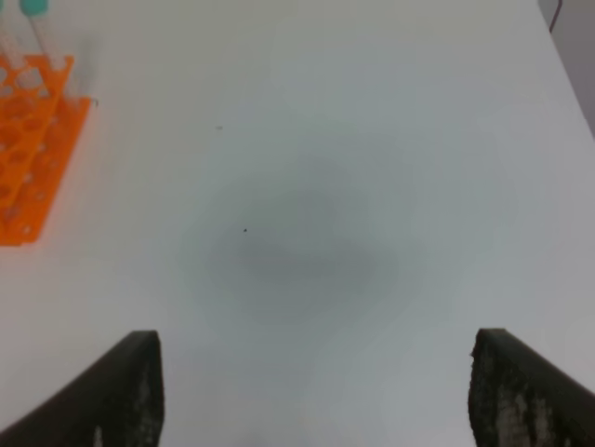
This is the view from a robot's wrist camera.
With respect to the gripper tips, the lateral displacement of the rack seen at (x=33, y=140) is 203 mm left.
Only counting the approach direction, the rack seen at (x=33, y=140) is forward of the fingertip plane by 351 mm.
